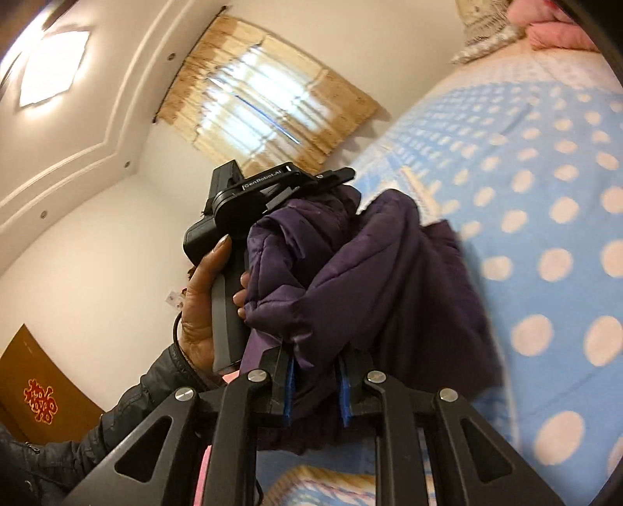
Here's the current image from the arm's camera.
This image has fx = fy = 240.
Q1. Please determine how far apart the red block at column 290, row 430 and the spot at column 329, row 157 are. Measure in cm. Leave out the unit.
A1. No red block visible.

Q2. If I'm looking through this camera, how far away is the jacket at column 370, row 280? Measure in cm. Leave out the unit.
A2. 10

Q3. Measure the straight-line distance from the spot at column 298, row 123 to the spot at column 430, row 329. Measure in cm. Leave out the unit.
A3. 216

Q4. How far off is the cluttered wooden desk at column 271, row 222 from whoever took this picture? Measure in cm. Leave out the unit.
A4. No cluttered wooden desk in view.

